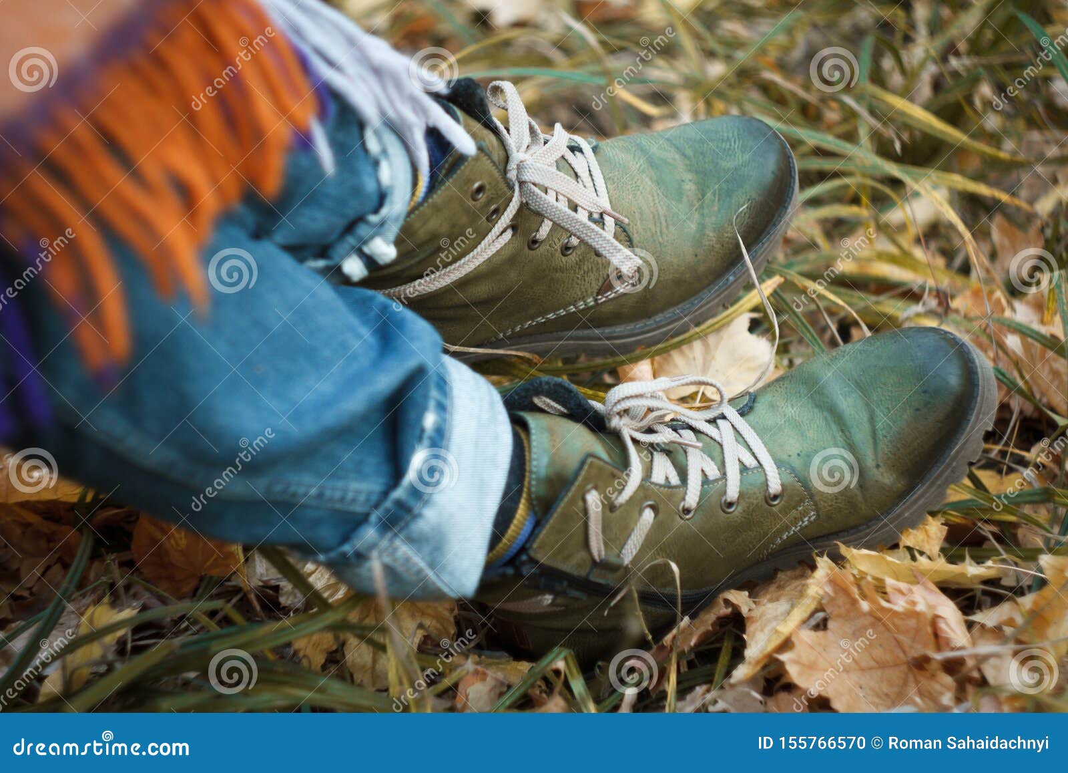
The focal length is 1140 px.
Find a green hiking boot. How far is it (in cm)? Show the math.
Location: (729, 486)
Opposite edges: (485, 575), (993, 383)
Size in pixels = √((993 − 485)² + (575 − 383)²) = 543 px
Physical size ≈ 27.6 cm
Distance = focal length × physical size ÷ size in pixels = 1140 × 27.6 ÷ 543 = 57.9 cm
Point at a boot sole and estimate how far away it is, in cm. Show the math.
Location: (665, 319)
Opposite edges: (464, 361), (790, 219)
Size in pixels = √((790 − 464)² + (361 − 219)²) = 356 px
Physical size ≈ 21.1 cm
Distance = focal length × physical size ÷ size in pixels = 1140 × 21.1 ÷ 356 = 67.6 cm
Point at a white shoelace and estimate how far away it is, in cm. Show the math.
Location: (541, 202)
Opposite edges: (391, 296), (590, 147)
Size in pixels = √((590 − 391)² + (296 − 147)²) = 249 px
Physical size ≈ 13.3 cm
Distance = focal length × physical size ÷ size in pixels = 1140 × 13.3 ÷ 249 = 60.9 cm
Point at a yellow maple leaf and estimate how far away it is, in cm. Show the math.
Location: (868, 651)
Opposite edges: (795, 630), (954, 685)
Size in pixels = √((954 − 795)² + (685 − 630)²) = 168 px
Physical size ≈ 8.0 cm
Distance = focal length × physical size ÷ size in pixels = 1140 × 8.0 ÷ 168 = 54.3 cm
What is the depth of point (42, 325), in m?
0.428
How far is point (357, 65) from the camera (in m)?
0.484
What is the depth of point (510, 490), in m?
0.521
